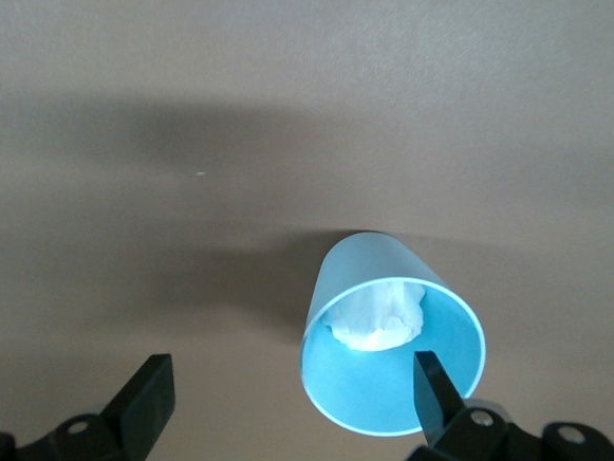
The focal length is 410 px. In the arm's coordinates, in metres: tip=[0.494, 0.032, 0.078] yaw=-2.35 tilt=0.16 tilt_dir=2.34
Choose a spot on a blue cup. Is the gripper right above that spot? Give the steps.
Blue cup: at (363, 389)
Where the gripper would land: (302, 273)
Error right in the image ~ 0.030 m
Error up in the image ~ -0.033 m
Image right, in the arm's axes = (cos(yaw), sin(yaw)) = (cos(-2.35), sin(-2.35)) = (-0.703, -0.711)
Image up, in the arm's axes = (-sin(yaw), cos(yaw)) = (0.711, -0.703)
Move = error right * image right + error up * image up = 0.030 * (-0.703, -0.711) + (-0.033) * (0.711, -0.703) = (-0.045, 0.002) m
Target = tip + move = (0.494, 0.032) + (-0.045, 0.002) = (0.449, 0.034) m
Length of the move = sqrt((-0.045)**2 + 0.002**2) = 0.045 m
Lined up (within 0.02 m)? 0.045 >= 0.02, so no
